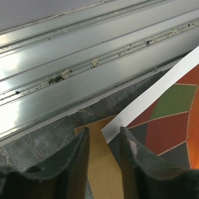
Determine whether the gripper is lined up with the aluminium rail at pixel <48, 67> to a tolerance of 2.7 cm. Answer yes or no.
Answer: no
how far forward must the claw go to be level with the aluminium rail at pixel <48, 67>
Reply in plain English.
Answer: Along where the gripper points, the separation between its tips and the aluminium rail at pixel <48, 67> is 51 mm.
